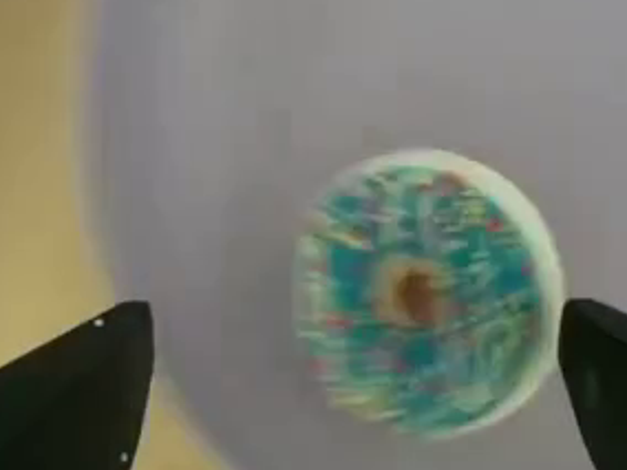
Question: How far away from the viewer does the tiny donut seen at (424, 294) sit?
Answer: Roughly 0.122 m

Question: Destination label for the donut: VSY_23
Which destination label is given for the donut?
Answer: The donut's destination label is VSY_23.

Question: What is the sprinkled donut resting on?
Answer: A pale grey plate

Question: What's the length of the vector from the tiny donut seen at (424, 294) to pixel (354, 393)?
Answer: Roughly 0.022 m

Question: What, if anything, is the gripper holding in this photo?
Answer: The gripper isn't holding anything; its jaws are open.

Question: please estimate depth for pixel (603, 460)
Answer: Roughly 0.096 m

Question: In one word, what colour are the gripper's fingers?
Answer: Black

